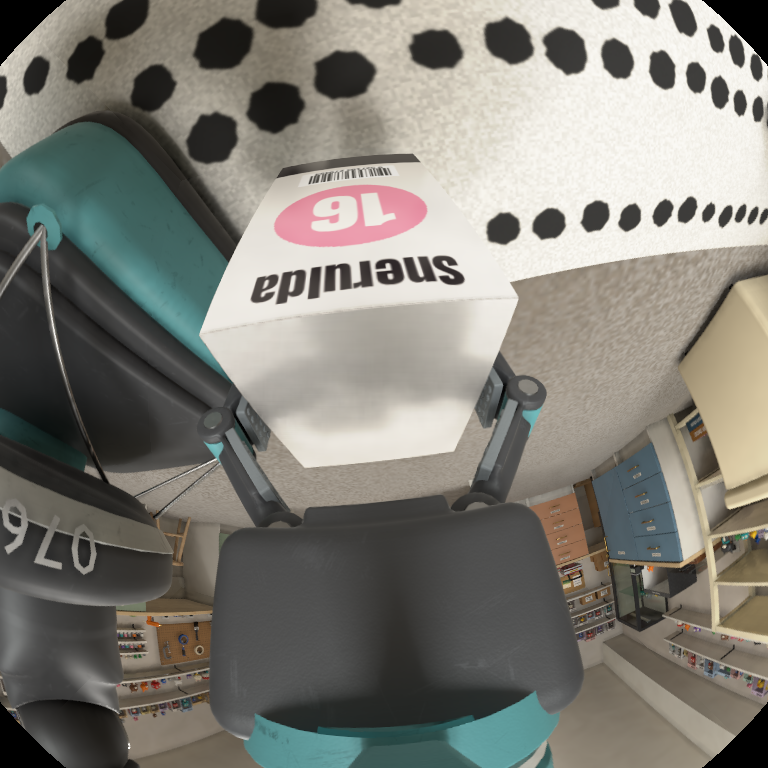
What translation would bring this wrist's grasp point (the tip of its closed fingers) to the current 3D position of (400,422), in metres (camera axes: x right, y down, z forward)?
(0.015, 0.028, -0.012)

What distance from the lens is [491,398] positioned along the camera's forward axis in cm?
10.4

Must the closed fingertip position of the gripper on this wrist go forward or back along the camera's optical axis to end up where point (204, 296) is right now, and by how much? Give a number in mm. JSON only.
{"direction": "forward", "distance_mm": 63}

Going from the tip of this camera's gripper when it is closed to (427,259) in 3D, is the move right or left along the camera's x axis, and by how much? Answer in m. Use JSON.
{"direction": "right", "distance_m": 0.021}

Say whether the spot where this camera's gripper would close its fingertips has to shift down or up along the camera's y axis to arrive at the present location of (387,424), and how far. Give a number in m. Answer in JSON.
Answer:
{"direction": "down", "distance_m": 0.029}

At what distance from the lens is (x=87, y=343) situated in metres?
0.13

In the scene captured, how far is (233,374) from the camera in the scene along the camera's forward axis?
0.08 m

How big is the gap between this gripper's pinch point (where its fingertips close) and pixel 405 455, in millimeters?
59

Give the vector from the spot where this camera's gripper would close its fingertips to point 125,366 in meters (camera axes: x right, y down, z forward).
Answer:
(-0.173, 0.000, 0.020)

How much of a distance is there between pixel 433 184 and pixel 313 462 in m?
0.15

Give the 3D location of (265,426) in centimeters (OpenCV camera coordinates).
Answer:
(-4.8, 1.7, 11.4)

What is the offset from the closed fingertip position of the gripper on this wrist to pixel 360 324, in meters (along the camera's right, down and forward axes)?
(0.002, -0.003, -0.062)

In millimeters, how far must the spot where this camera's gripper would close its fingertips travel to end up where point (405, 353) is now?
52

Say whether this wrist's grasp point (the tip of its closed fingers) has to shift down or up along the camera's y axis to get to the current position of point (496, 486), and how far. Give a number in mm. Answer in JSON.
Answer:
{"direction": "down", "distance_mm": 41}

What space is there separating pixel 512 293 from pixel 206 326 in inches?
3.22

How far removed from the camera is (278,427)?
0.382ft

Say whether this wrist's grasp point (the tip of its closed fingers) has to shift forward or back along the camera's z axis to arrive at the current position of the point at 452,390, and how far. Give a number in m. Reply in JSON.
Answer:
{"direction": "back", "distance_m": 0.029}

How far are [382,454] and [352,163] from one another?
167 mm

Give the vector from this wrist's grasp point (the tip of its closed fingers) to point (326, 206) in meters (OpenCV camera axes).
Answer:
(-0.015, -0.060, -0.030)

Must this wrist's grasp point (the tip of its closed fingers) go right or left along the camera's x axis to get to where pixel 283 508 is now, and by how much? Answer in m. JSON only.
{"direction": "left", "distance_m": 0.021}
